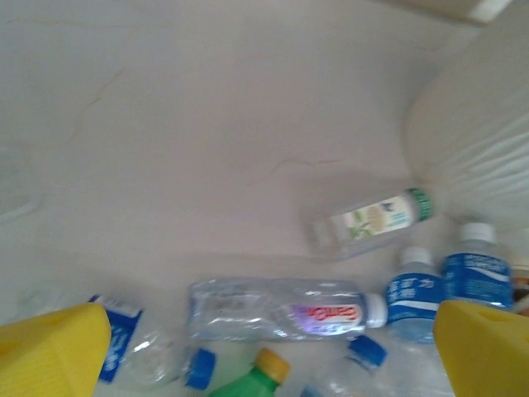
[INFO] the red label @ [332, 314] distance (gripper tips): 20.3 centimetres
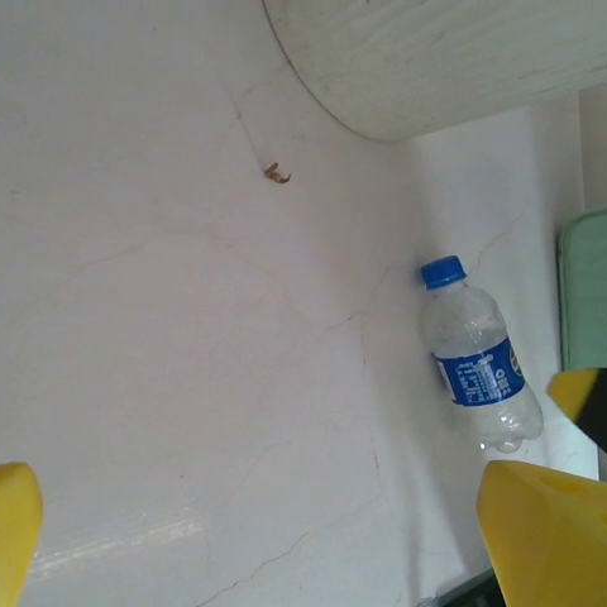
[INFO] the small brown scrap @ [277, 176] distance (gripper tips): 25.1 centimetres
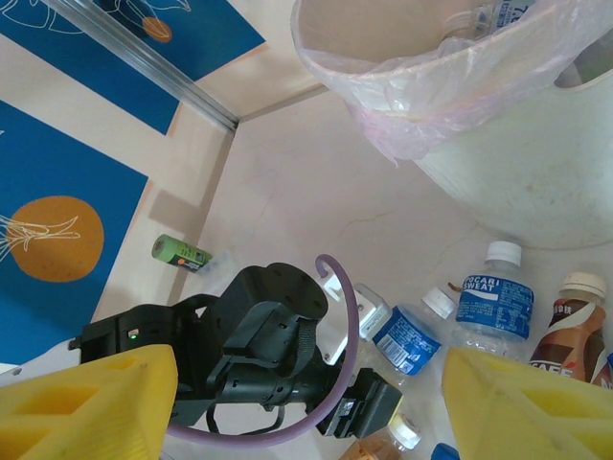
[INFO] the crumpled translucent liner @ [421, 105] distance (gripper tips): 15.8 centimetres
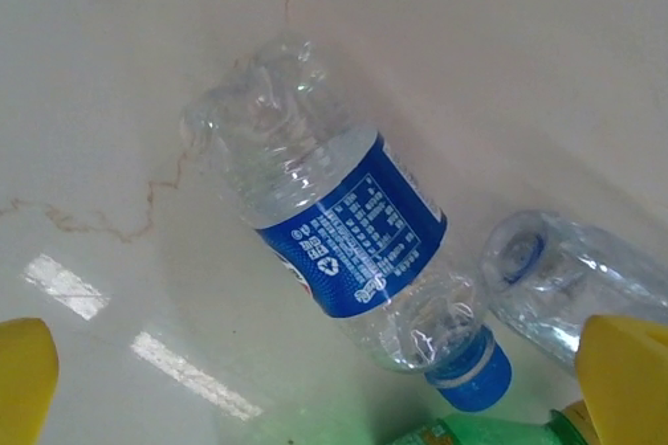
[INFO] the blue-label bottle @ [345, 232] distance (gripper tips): 6.9 centimetres
